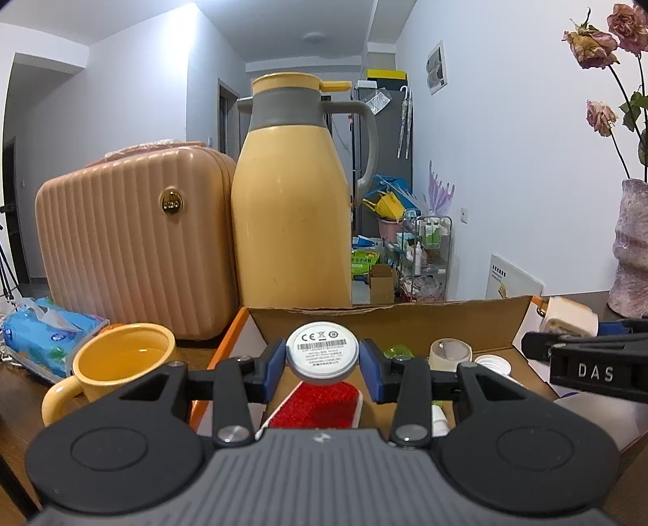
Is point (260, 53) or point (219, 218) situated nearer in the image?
point (219, 218)

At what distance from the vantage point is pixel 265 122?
0.968ft

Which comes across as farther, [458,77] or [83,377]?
[458,77]

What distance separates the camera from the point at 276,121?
11.54 inches

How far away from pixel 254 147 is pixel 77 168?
3.281m

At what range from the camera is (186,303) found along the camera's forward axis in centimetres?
32.1

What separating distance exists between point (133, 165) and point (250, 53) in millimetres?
4282

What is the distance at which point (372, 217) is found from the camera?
284.3 cm

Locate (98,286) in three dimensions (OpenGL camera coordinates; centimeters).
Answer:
(-29.1, -2.9, -31.2)

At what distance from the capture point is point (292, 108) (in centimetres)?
29.2

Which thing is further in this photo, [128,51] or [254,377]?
[128,51]

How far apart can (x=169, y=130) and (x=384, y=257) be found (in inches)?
85.48

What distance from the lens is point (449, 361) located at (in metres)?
0.267

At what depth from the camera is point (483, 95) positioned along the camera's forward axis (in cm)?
123.0

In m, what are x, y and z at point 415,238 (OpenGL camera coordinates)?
(0.594, 0.162, -1.920)

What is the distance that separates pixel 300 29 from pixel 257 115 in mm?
3608

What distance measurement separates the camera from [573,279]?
29.52 inches
